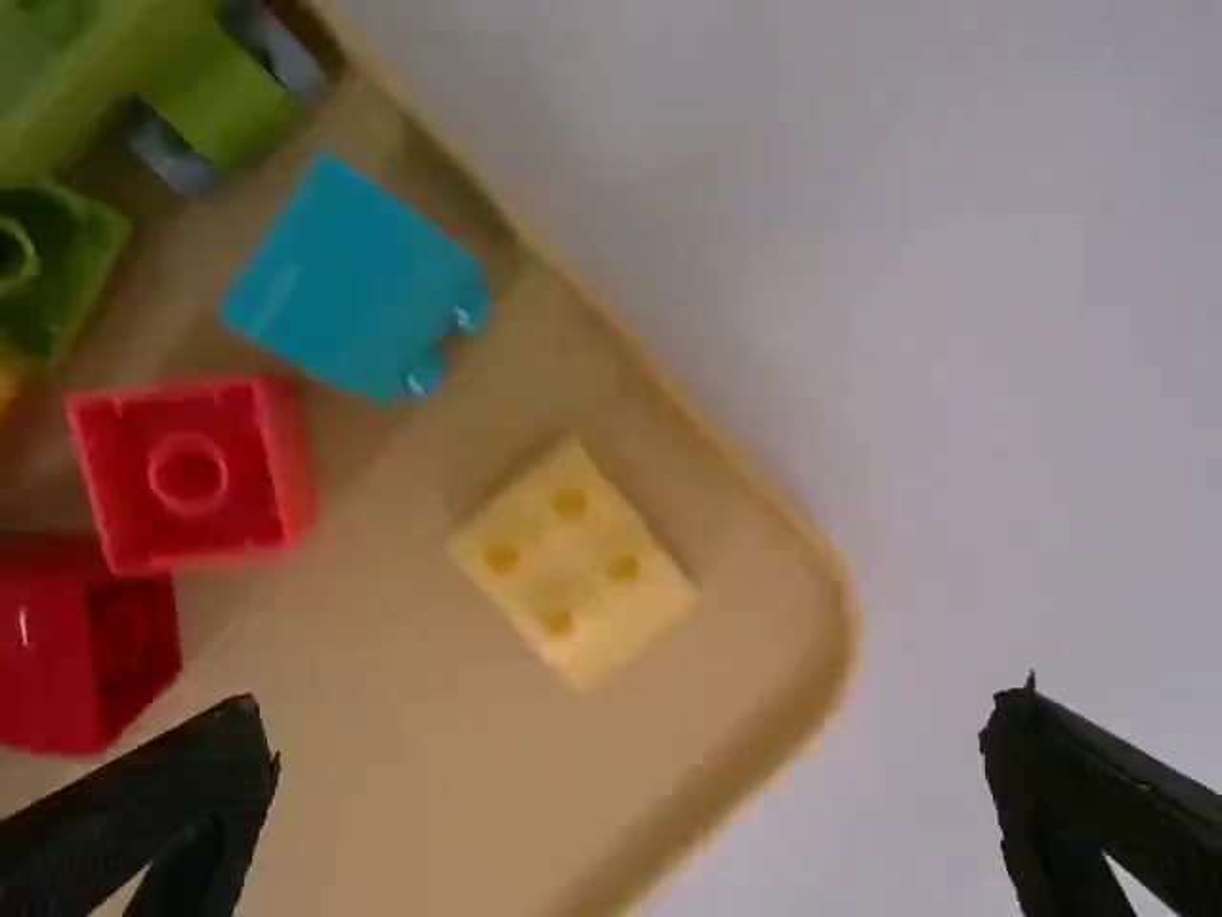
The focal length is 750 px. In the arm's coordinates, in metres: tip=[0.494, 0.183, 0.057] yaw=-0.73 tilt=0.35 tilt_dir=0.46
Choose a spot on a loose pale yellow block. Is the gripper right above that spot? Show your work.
Loose pale yellow block: pixel (573, 564)
Going straight down, the gripper lands at: (592, 602)
Gap right in the picture: about -0.004 m
Gap up in the picture: about 0.009 m
Picture right, in the arm's axes = (cos(yaw), sin(yaw)) = (cos(-0.73), sin(-0.73)) = (0.745, -0.667)
Picture up, in the arm's axes = (-sin(yaw), cos(yaw)) = (0.667, 0.745)
Move = gap right * picture right + gap up * picture up = -0.004 * (0.745, -0.667) + 0.009 * (0.667, 0.745) = (0.003, 0.009) m
Goal = tip + move = (0.494, 0.183) + (0.003, 0.009) = (0.497, 0.192) m
Distance to move = sqrt(0.003^2 + 0.009^2) = 0.009 m
Lined up (within 0.02 m)? 0.009 < 0.02, so yes
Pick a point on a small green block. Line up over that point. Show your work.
Small green block: pixel (56, 287)
Going straight down, the gripper lands at: (592, 602)
Gap right in the picture: about -0.097 m
Gap up in the picture: about 0.062 m
Picture right, in the arm's axes = (cos(yaw), sin(yaw)) = (cos(-0.73), sin(-0.73)) = (0.745, -0.667)
Picture up, in the arm's axes = (-sin(yaw), cos(yaw)) = (0.667, 0.745)
Move = gap right * picture right + gap up * picture up = -0.097 * (0.745, -0.667) + 0.062 * (0.667, 0.745) = (-0.031, 0.111) m
Goal = tip + move = (0.494, 0.183) + (-0.031, 0.111) = (0.463, 0.294) m
Distance to move = sqrt((-0.031)^2 + 0.111^2) = 0.115 m
Lined up already (within 0.02 m)? 0.115 >= 0.02, so no
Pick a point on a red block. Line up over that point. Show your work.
Red block: pixel (189, 478)
Going straight down, the gripper lands at: (592, 602)
Gap right in the picture: about -0.074 m
Gap up in the picture: about 0.028 m
Picture right, in the arm's axes = (cos(yaw), sin(yaw)) = (cos(-0.73), sin(-0.73)) = (0.745, -0.667)
Picture up, in the arm's axes = (-sin(yaw), cos(yaw)) = (0.667, 0.745)
Move = gap right * picture right + gap up * picture up = -0.074 * (0.745, -0.667) + 0.028 * (0.667, 0.745) = (-0.036, 0.070) m
Goal = tip + move = (0.494, 0.183) + (-0.036, 0.070) = (0.458, 0.253) m
Distance to move = sqrt((-0.036)^2 + 0.070^2) = 0.079 m
Lined up already (within 0.02 m)? 0.079 >= 0.02, so no
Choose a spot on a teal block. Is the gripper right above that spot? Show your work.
Teal block: pixel (354, 279)
Going straight down, the gripper lands at: (592, 602)
Gap right in the picture: about -0.040 m
Gap up in the picture: about 0.062 m
Picture right, in the arm's axes = (cos(yaw), sin(yaw)) = (cos(-0.73), sin(-0.73)) = (0.745, -0.667)
Picture up, in the arm's axes = (-sin(yaw), cos(yaw)) = (0.667, 0.745)
Move = gap right * picture right + gap up * picture up = -0.040 * (0.745, -0.667) + 0.062 * (0.667, 0.745) = (0.012, 0.073) m
Goal = tip + move = (0.494, 0.183) + (0.012, 0.073) = (0.506, 0.256) m
Distance to move = sqrt(0.012^2 + 0.073^2) = 0.074 m
Lined up (within 0.02 m)? 0.074 >= 0.02, so no
